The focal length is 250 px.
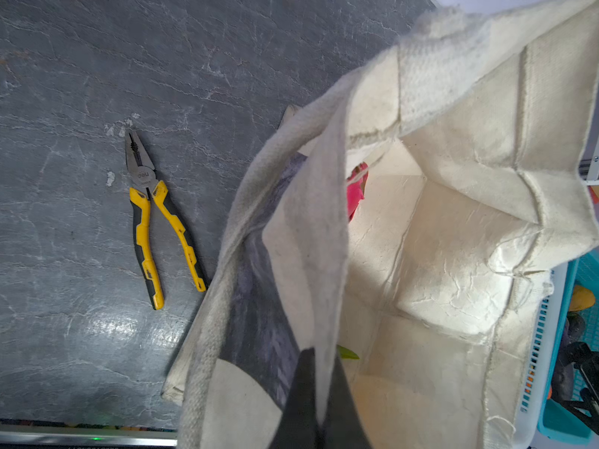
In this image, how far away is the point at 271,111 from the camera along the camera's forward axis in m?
0.332

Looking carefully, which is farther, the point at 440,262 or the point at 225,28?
the point at 225,28

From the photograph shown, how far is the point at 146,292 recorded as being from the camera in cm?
28.8

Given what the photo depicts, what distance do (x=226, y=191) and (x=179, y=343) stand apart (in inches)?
6.94

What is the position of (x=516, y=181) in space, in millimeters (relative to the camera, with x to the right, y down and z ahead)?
(159, -30, 176)

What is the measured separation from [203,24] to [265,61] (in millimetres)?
78

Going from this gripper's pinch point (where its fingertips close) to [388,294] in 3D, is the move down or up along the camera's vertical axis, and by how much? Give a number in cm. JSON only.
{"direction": "down", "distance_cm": 3.8}

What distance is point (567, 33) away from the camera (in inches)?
4.06

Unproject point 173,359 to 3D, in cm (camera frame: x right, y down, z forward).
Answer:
(-14.5, 14.7, 30.1)

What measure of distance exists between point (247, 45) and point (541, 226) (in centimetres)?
35.5

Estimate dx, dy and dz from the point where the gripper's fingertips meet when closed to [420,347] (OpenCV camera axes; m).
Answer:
(0.139, 0.085, 0.196)

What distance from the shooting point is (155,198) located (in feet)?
0.902

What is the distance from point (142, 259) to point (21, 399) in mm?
159

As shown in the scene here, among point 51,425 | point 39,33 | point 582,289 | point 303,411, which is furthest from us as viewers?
point 582,289

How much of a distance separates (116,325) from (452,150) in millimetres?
372

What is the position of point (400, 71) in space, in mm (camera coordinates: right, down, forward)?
(32, -45, 76)

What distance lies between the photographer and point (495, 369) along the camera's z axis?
9.92 inches

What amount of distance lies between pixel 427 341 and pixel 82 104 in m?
0.443

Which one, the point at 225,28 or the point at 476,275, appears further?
the point at 225,28

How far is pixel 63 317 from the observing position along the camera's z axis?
264 mm

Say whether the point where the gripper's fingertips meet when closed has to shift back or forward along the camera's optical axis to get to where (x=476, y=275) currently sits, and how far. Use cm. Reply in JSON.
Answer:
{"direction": "forward", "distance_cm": 15.6}

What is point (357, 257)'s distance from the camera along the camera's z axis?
0.346 metres

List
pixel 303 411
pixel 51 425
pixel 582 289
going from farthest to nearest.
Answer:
1. pixel 582 289
2. pixel 51 425
3. pixel 303 411

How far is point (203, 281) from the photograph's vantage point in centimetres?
29.9

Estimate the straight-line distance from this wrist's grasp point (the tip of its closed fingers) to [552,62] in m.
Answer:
0.170

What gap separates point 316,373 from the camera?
7.6 centimetres

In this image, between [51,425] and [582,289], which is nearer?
[51,425]
